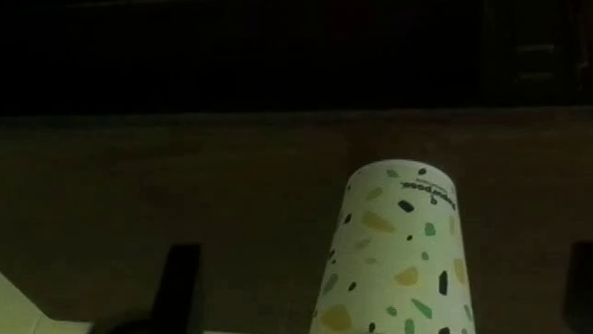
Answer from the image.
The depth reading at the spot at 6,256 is 524mm.
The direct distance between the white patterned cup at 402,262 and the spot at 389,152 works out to 65mm.
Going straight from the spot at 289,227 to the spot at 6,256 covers 244mm.
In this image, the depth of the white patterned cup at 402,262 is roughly 318mm.
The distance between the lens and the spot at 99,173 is 412mm.
